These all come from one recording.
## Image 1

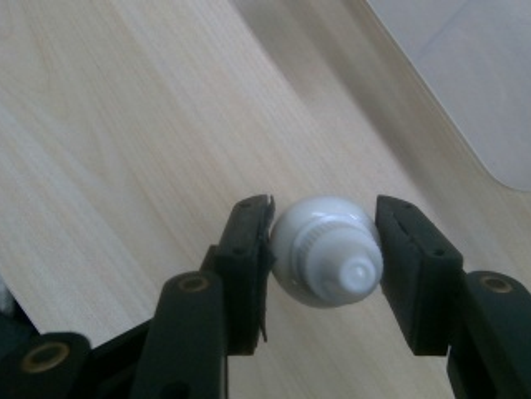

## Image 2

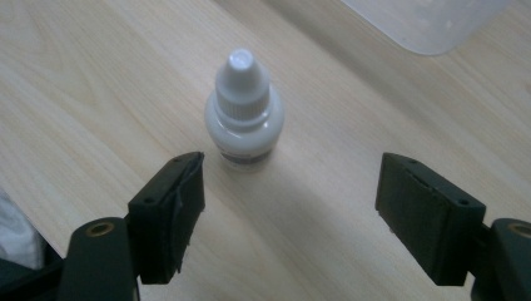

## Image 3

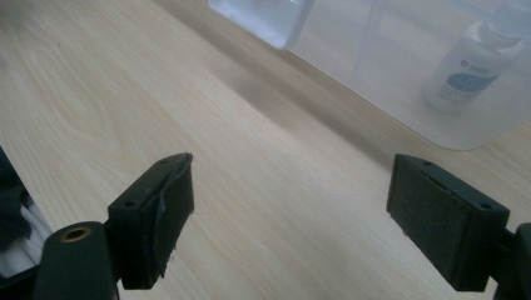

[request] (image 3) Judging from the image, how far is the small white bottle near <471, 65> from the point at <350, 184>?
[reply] Best guess: 0.093 meters.
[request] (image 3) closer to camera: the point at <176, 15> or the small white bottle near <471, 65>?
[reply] The nearer one is the small white bottle near <471, 65>.
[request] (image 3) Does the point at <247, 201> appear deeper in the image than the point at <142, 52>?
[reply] No.
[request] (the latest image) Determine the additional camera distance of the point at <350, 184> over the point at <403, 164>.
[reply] Just about 0.080 meters.
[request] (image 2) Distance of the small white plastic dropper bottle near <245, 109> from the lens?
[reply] 0.083 meters from the camera.
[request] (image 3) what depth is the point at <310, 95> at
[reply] The point at <310, 95> sits about 0.201 meters away.
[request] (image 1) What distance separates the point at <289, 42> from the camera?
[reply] Somewhere near 0.175 meters.
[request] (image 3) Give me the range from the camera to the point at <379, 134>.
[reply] Somewhere near 0.183 meters.
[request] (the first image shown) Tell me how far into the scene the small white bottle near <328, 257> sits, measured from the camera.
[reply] That's 0.076 meters.
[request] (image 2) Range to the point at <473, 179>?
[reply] The camera is 0.152 meters from the point at <473, 179>.
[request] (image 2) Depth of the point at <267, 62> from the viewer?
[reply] Looks like 0.162 meters.
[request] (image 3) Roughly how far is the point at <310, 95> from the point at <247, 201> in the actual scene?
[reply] Straight line: 0.090 meters.
